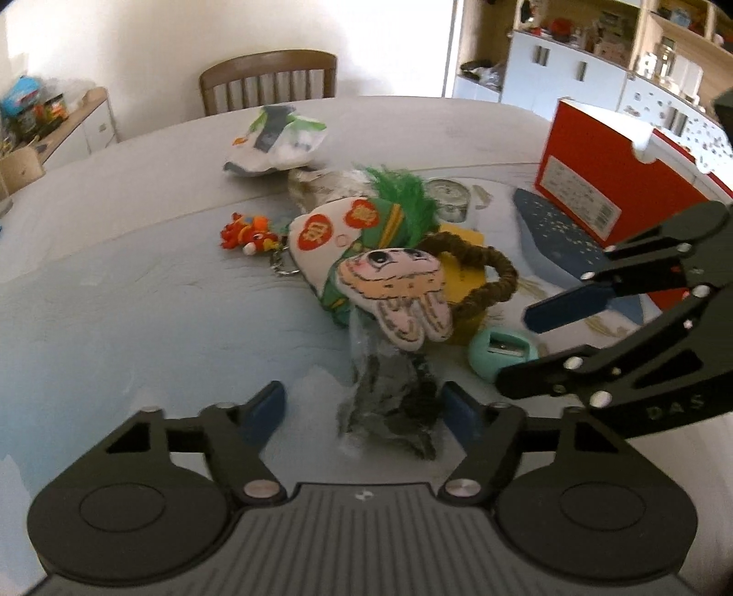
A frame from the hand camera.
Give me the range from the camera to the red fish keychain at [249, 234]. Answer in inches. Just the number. 9.2
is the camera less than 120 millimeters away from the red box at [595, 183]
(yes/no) No.
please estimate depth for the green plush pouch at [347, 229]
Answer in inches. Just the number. 7.3
